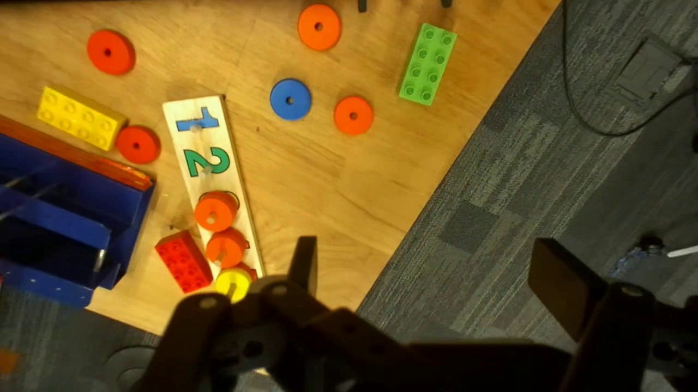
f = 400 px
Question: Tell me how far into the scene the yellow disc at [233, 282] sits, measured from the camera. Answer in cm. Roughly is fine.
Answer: 42 cm

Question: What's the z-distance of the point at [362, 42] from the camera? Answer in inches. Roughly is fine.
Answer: 14 in

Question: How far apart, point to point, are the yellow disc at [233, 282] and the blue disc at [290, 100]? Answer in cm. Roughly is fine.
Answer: 20 cm

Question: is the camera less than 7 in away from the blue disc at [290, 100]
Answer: No

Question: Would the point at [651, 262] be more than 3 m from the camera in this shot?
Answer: No

